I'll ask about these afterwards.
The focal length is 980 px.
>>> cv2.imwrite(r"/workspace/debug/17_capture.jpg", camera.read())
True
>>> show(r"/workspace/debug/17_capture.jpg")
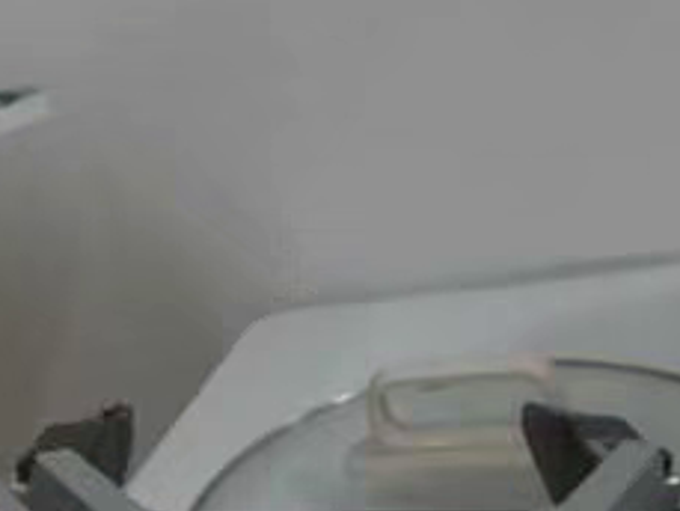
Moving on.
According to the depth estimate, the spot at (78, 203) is 79.9 cm from the camera.
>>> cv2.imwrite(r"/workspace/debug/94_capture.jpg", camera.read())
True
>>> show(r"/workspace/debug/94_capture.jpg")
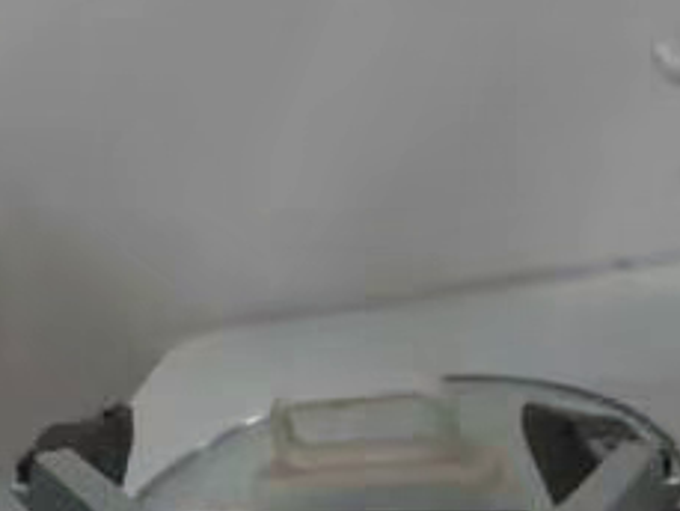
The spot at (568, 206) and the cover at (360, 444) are 32.5 cm apart.
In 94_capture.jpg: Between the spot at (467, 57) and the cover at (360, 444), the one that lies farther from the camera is the spot at (467, 57).
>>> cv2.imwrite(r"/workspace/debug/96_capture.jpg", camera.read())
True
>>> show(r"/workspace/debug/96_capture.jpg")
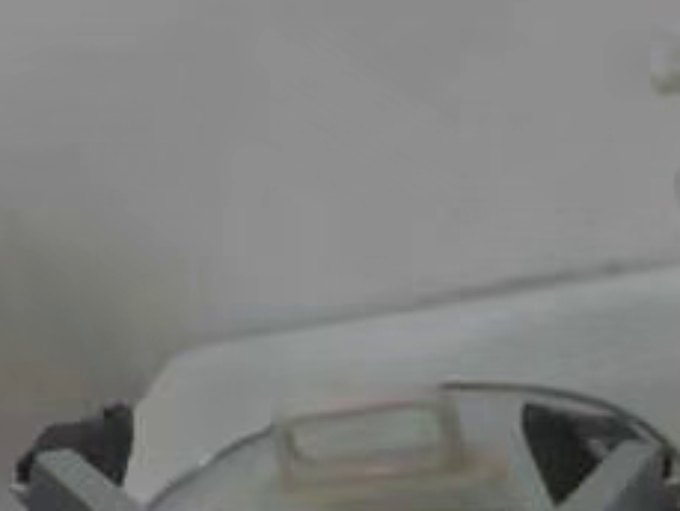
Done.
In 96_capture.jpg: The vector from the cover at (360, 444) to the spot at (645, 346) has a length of 22.0 cm.
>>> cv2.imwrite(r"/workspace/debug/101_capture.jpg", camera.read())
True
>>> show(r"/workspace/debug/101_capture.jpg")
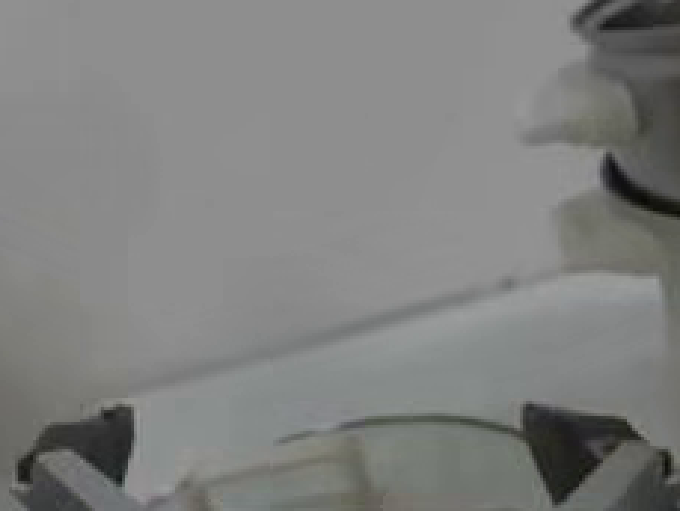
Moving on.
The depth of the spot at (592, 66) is 41.3 cm.
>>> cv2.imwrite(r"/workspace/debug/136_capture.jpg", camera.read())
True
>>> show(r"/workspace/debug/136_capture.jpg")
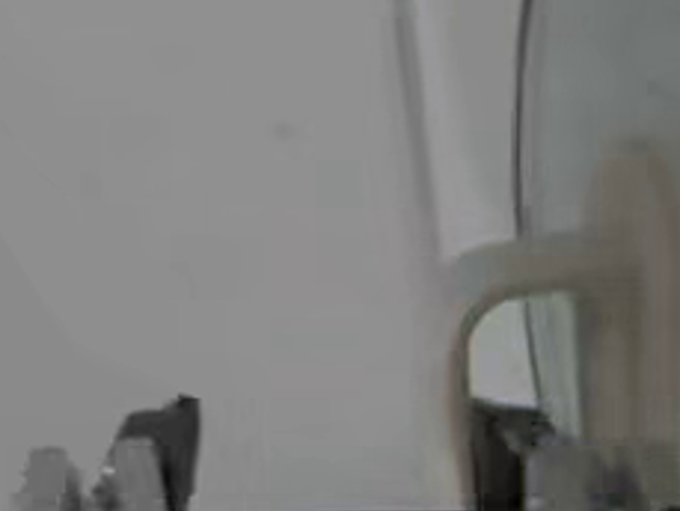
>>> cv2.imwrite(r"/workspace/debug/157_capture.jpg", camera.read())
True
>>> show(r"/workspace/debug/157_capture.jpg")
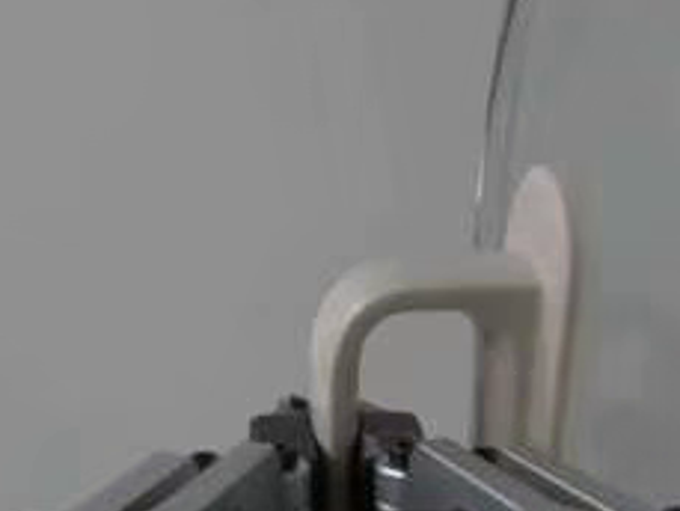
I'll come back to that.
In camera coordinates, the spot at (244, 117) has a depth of 57.7 cm.
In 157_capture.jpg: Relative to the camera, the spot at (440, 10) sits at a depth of 54.5 cm.
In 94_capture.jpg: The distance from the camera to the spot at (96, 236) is 78.7 cm.
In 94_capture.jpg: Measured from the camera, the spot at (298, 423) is 47.8 cm away.
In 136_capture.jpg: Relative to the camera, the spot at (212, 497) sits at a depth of 51.4 cm.
